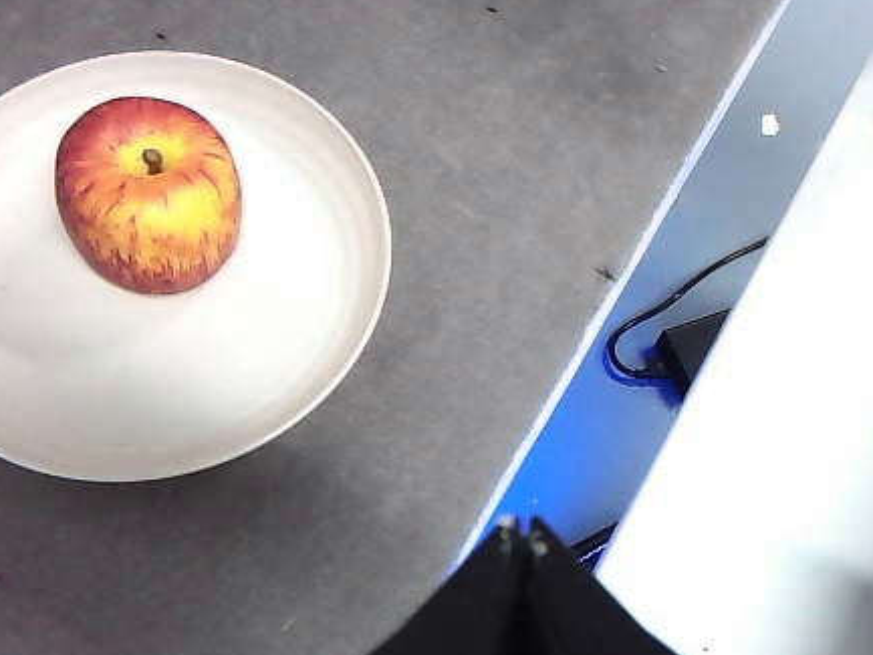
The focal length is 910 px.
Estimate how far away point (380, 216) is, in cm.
40.6
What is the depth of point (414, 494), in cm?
38.1
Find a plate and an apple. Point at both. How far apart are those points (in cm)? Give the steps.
Plate: at (43, 365), depth ~ 37.7 cm
Apple: at (150, 192), depth ~ 36.0 cm
Offset in the image plane ~ 8.5 cm
Depth offset = 37.7 - 36.0 = 1.7 cm
Distance = sqrt(offset in the image plane**2 + depth offset**2) = sqrt(8.5**2 + 1.7**2) = 8.7 cm
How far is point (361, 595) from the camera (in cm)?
36.3
